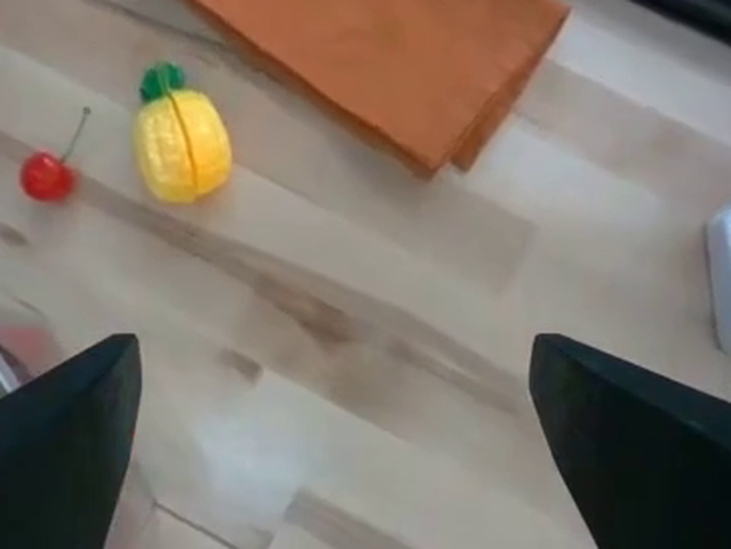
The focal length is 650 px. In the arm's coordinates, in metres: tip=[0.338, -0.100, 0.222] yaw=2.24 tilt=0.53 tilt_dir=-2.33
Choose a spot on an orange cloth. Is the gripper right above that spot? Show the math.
Orange cloth: pixel (378, 10)
Going straight down, the gripper lands at: (353, 361)
Gap right in the picture ≈ 0.016 m
Gap up in the picture ≈ 0.188 m
Picture right, in the arm's axes = (cos(yaw), sin(yaw)) = (cos(2.24), sin(2.24)) = (-0.620, 0.784)
Picture up, in the arm's axes = (-sin(yaw), cos(yaw)) = (-0.784, -0.620)
Move = gap right × picture right + gap up × picture up = 0.016 × (-0.620, 0.784) + 0.188 × (-0.784, -0.620) = (-0.157, -0.104) m
Goal = tip + move = (0.338, -0.100) + (-0.157, -0.104) = (0.181, -0.204) m
Distance to move = √((-0.157)² + (-0.104)²) = 0.188 m
Lined up (within 0.02 m)? 0.188 ≥ 0.02, so no
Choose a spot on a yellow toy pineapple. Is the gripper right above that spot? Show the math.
Yellow toy pineapple: pixel (182, 136)
Going straight down, the gripper lands at: (353, 361)
Gap right in the picture ≈ -0.081 m
Gap up in the picture ≈ 0.106 m
Picture right, in the arm's axes = (cos(yaw), sin(yaw)) = (cos(2.24), sin(2.24)) = (-0.620, 0.784)
Picture up, in the arm's axes = (-sin(yaw), cos(yaw)) = (-0.784, -0.620)
Move = gap right × picture right + gap up × picture up = -0.081 × (-0.620, 0.784) + 0.106 × (-0.784, -0.620) = (-0.033, -0.129) m
Goal = tip + move = (0.338, -0.100) + (-0.033, -0.129) = (0.305, -0.229) m
Distance to move = √((-0.033)² + (-0.129)²) = 0.133 m
Lined up (within 0.02 m)? 0.133 ≥ 0.02, so no
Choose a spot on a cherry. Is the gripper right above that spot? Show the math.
Cherry: pixel (48, 180)
Going straight down, the gripper lands at: (353, 361)
Gap right in the picture ≈ -0.157 m
Gap up in the picture ≈ 0.093 m
Picture right, in the arm's axes = (cos(yaw), sin(yaw)) = (cos(2.24), sin(2.24)) = (-0.620, 0.784)
Picture up, in the arm's axes = (-sin(yaw), cos(yaw)) = (-0.784, -0.620)
Move = gap right × picture right + gap up × picture up = -0.157 × (-0.620, 0.784) + 0.093 × (-0.784, -0.620) = (0.024, -0.181) m
Goal = tip + move = (0.338, -0.100) + (0.024, -0.181) = (0.362, -0.281) m
Distance to move = √(0.024² + (-0.181)²) = 0.183 m
Lined up (within 0.02 m)? 0.183 ≥ 0.02, so no
